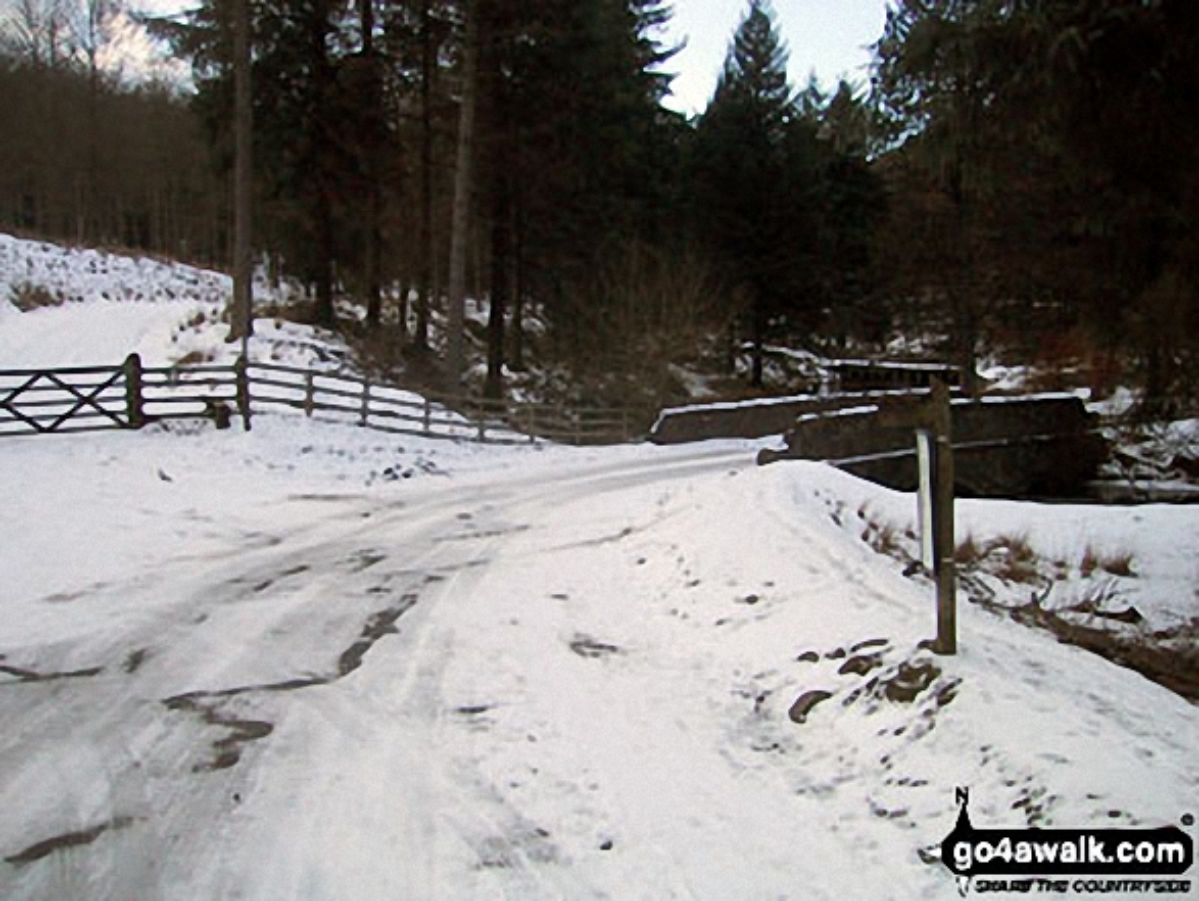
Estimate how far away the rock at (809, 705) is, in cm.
532.4
